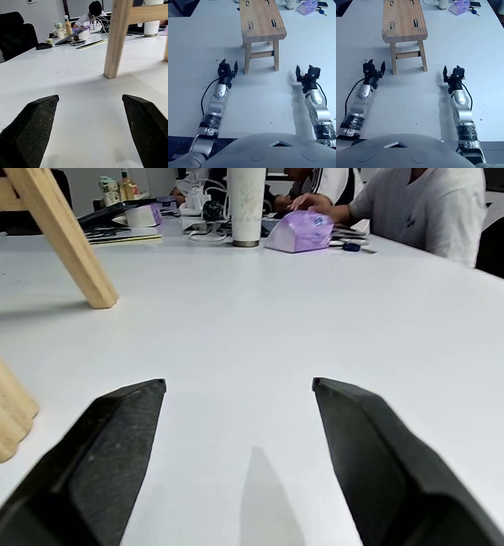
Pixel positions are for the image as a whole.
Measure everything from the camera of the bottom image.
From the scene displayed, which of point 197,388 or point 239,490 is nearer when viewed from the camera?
point 239,490

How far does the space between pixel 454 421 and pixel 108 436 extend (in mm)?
186

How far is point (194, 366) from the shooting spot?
0.612 feet

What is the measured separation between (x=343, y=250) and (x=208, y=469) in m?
0.566

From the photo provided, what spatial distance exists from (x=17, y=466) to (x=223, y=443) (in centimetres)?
10.7

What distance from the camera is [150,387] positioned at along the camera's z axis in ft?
0.297

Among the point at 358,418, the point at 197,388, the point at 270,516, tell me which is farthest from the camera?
the point at 197,388

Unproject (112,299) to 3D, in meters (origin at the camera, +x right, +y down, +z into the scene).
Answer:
(-0.152, -0.080, 0.268)

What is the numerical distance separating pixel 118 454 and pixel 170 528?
5.7 cm

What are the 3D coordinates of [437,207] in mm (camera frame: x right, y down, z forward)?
(475, -411, 593)

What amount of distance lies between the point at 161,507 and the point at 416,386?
17.9 cm

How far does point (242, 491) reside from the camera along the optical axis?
11.6 cm

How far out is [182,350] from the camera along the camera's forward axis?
20.3 centimetres

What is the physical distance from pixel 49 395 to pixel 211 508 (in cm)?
13.5

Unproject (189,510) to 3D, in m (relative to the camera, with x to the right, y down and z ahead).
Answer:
(-0.026, 0.063, 0.108)

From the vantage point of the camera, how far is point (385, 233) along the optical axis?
2.478 feet

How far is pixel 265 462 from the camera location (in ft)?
0.416

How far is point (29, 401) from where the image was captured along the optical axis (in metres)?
0.145

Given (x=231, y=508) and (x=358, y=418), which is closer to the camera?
(x=358, y=418)

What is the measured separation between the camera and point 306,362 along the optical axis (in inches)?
7.51

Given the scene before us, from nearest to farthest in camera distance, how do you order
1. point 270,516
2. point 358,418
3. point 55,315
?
point 358,418 → point 270,516 → point 55,315

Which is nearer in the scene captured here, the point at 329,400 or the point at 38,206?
the point at 329,400

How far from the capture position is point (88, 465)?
5.5 centimetres
